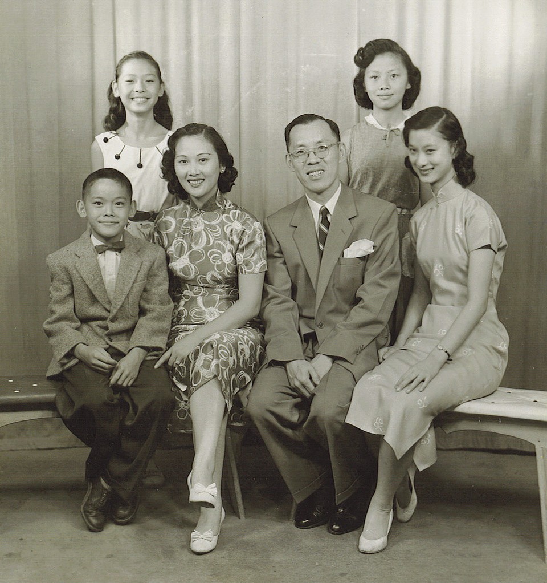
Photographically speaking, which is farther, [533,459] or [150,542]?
[533,459]

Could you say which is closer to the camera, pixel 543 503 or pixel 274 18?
pixel 543 503

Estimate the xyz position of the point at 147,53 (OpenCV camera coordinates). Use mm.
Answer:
(-560, -1057, 3186)

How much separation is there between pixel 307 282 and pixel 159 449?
124 cm

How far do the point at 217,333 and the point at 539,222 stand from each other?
170 centimetres

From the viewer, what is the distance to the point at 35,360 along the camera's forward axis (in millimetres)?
3439

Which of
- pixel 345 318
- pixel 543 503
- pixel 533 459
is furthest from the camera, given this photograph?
pixel 533 459

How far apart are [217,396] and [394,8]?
2.02 m

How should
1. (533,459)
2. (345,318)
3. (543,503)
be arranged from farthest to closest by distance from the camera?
1. (533,459)
2. (345,318)
3. (543,503)

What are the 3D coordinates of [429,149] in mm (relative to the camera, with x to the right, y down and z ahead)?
(551, -498, 2518)

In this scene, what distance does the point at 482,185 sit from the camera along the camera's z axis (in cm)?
328

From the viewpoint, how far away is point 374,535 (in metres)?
2.25

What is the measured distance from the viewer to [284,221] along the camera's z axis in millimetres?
2697

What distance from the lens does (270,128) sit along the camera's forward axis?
338 cm

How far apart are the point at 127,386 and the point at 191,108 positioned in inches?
59.1

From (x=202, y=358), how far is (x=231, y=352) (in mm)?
104

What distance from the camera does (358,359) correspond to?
8.07 ft

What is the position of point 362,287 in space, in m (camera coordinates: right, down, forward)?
(0.32, -0.01, 2.57)

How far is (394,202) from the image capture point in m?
2.93

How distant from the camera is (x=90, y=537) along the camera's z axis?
2.36 meters

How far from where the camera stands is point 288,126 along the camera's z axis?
8.74ft

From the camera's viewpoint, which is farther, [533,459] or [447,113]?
[533,459]

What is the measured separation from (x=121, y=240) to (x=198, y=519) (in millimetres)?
1024
